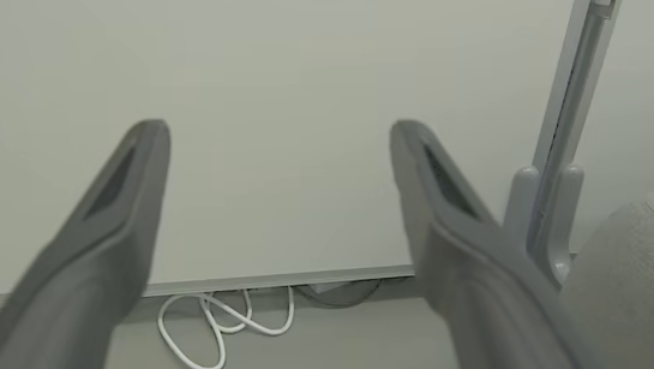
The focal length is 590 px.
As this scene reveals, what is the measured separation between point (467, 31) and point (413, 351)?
45.7cm

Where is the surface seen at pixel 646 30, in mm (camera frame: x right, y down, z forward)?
(462, -222, 840)

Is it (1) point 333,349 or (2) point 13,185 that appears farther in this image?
(1) point 333,349

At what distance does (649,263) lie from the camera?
59.3cm

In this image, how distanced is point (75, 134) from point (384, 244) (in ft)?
1.52

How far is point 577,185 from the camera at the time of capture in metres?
0.94

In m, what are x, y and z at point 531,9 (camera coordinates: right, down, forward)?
(0.275, -0.235, 0.772)

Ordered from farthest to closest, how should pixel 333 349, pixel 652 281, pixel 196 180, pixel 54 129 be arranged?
pixel 333 349
pixel 196 180
pixel 54 129
pixel 652 281

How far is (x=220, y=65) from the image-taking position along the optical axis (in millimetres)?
696

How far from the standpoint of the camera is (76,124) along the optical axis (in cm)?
68.4

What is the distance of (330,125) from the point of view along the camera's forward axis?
77.7 cm

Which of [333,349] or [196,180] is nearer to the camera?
[196,180]

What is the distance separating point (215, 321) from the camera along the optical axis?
2.899 ft

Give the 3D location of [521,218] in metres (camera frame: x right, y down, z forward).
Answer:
(0.302, 0.049, 0.943)

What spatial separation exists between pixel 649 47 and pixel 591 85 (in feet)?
0.34

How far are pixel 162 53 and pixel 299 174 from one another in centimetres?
24.7

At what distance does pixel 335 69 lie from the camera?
739 millimetres

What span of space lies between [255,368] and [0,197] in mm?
394

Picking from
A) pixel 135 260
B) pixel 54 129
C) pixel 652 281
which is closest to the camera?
pixel 135 260

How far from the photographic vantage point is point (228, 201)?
79.3 cm

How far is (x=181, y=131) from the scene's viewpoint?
72.4 cm

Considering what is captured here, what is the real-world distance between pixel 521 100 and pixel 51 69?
624 millimetres

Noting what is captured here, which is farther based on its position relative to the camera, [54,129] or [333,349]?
[333,349]
